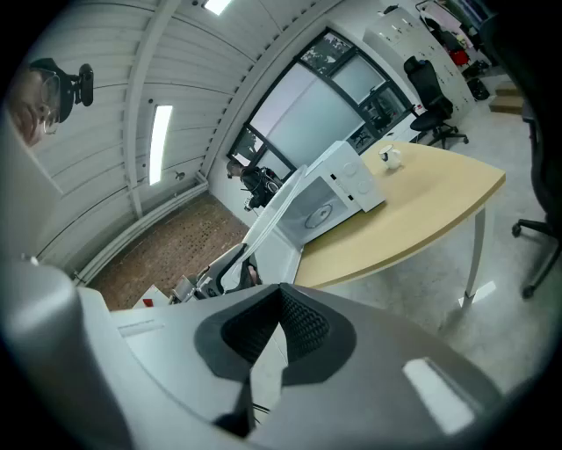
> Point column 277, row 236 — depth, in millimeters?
About 564 mm
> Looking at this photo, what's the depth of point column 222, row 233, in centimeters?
About 295.6 cm
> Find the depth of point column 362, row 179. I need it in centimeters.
About 39.2 cm
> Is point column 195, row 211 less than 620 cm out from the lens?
Yes
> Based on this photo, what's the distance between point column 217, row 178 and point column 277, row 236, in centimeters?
About 325.6 cm
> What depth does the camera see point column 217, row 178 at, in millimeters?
About 3144 mm
